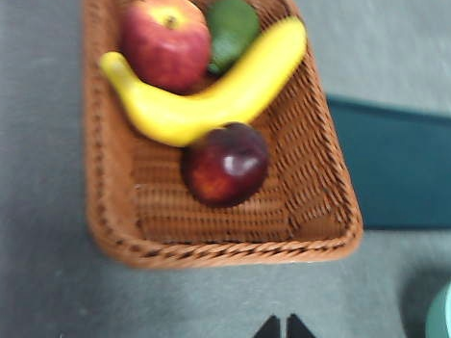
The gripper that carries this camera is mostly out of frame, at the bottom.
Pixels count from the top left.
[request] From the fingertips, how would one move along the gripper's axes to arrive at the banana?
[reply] left 5.4 cm, up 3.5 cm and forward 25.4 cm
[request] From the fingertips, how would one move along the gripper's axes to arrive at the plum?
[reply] left 4.4 cm, up 0.1 cm and forward 20.2 cm
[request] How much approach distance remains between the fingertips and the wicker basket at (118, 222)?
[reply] around 14.6 cm
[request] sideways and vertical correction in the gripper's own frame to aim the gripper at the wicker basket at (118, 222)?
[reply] left 10.2 cm and down 2.3 cm
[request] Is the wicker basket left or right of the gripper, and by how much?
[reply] left 10.2 cm
